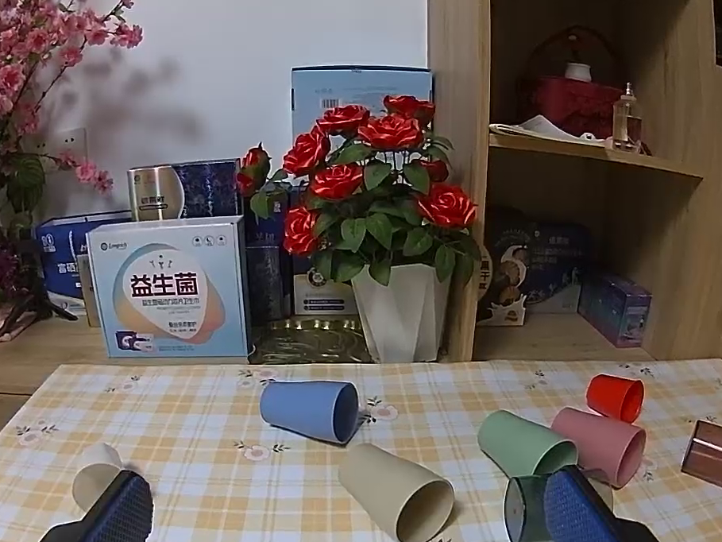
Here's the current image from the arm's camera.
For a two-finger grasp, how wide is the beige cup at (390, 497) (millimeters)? 64 millimeters
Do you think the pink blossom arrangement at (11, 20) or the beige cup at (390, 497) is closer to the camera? the beige cup
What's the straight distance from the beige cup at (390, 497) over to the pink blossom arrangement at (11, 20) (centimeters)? 108.0 centimeters
